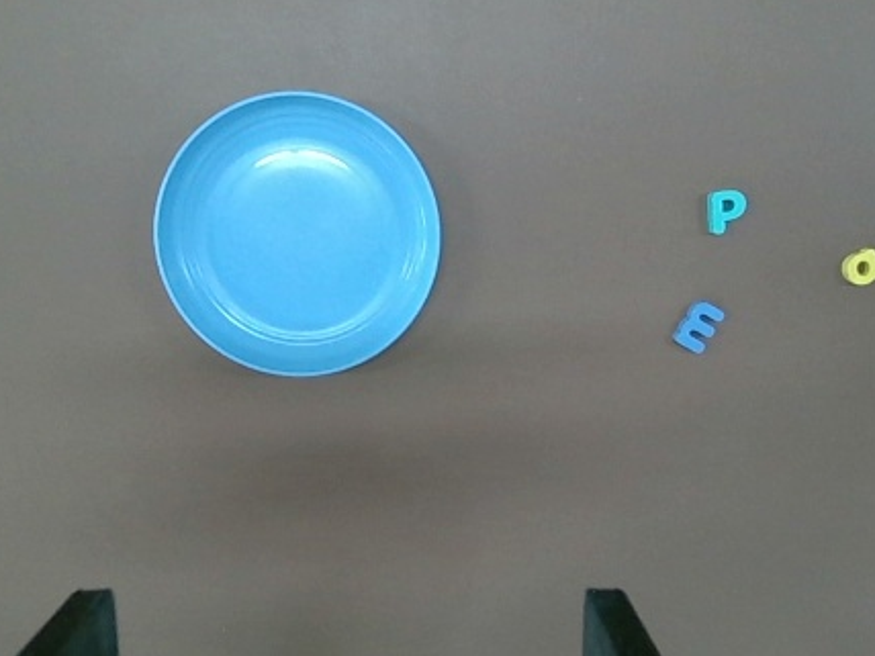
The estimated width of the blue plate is 7.8 inches.
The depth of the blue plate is 22.4 inches.
